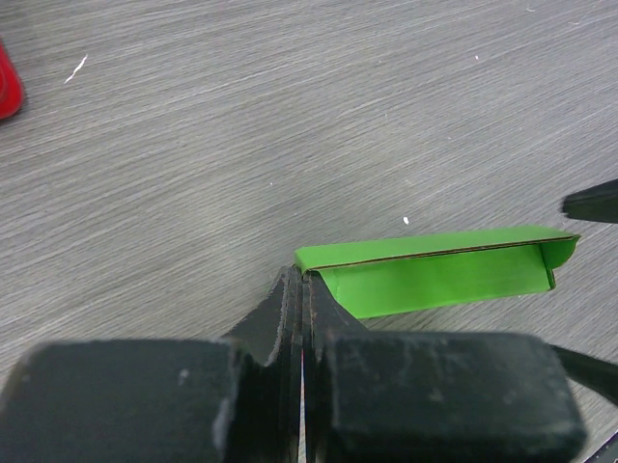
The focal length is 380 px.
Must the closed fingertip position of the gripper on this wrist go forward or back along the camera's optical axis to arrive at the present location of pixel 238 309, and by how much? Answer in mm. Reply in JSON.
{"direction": "forward", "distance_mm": 72}

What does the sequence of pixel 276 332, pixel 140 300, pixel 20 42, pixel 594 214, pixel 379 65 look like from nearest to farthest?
pixel 276 332 → pixel 594 214 → pixel 140 300 → pixel 20 42 → pixel 379 65

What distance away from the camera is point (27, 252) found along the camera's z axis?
0.206 metres

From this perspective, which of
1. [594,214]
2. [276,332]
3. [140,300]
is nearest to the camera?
[276,332]

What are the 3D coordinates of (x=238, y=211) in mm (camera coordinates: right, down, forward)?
(-44, -14, 238)

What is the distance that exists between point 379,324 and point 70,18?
0.288 metres

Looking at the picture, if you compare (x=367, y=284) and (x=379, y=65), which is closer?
(x=367, y=284)

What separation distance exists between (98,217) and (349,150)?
166mm

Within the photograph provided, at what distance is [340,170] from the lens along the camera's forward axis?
0.262 meters

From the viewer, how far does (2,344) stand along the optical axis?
191mm

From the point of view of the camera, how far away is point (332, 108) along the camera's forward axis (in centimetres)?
27.6

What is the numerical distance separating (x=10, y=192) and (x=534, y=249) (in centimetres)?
28.1

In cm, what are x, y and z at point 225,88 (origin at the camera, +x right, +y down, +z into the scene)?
(-5.9, -10.1, 26.2)

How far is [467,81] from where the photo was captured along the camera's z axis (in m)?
0.313

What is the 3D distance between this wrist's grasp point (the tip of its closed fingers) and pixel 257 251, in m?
0.089

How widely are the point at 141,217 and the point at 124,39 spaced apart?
13.1 cm

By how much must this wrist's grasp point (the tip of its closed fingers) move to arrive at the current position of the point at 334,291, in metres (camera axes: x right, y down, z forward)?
(0.013, 0.005, 0.002)

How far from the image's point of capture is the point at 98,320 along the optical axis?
20.4 cm

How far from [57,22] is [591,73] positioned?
0.441 meters

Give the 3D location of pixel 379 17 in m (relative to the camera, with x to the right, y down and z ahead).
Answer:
(0.057, -0.179, 0.312)

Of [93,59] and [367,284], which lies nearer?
[367,284]

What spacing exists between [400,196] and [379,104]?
75mm

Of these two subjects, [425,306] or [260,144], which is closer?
[425,306]

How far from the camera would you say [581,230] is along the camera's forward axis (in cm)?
29.3

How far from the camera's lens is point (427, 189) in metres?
0.273

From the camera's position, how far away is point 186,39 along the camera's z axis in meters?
0.267

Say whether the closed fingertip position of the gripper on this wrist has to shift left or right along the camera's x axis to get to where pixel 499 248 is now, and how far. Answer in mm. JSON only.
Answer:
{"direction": "right", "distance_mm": 91}
